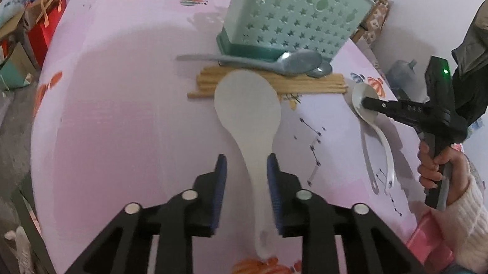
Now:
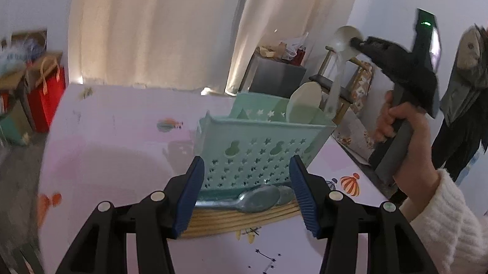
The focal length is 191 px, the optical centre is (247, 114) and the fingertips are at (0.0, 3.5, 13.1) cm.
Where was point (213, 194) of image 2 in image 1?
[249, 51]
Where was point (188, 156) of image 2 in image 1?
[217, 24]
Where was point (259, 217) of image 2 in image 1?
[298, 85]
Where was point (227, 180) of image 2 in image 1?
[268, 33]
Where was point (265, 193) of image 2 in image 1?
[307, 56]
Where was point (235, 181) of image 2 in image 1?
[276, 38]
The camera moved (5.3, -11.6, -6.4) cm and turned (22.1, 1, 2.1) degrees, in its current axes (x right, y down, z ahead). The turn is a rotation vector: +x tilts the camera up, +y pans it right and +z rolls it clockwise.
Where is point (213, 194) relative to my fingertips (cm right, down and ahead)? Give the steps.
In image 1: (249, 51)
Lens distortion: too large to triangulate
Estimated depth ~ 25.0 cm
Right of the camera ~ -4.9 cm
Down from the camera ~ 11.4 cm
Offset = (right, down, depth) - fingertips = (-4.9, 11.4, 25.0) - (0.0, 3.5, 13.1) = (-4.9, 7.9, 11.9) cm
If I closed now, would that point be between the fingertips? no
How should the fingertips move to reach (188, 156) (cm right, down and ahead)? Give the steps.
In image 1: (217, 24)
Lens distortion: too large to triangulate
Estimated depth ~ 31.1 cm
Right of the camera ~ -10.1 cm
Down from the camera ~ 7.3 cm
Offset = (right, down, depth) - fingertips = (-10.1, 7.3, 31.1) - (0.0, 3.5, 13.1) = (-10.1, 3.8, 18.0) cm
If I closed now, would that point be between the fingertips? no
